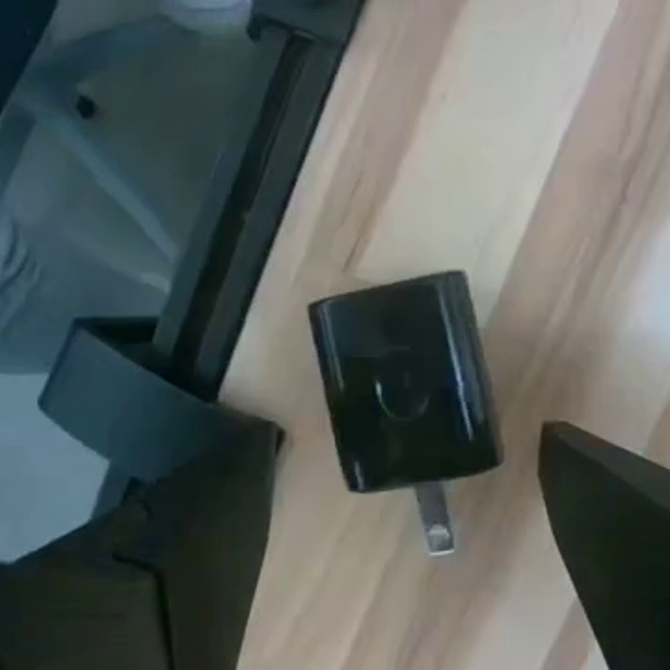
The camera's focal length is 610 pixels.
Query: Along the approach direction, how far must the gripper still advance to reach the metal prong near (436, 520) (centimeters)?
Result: 1.0 cm more.
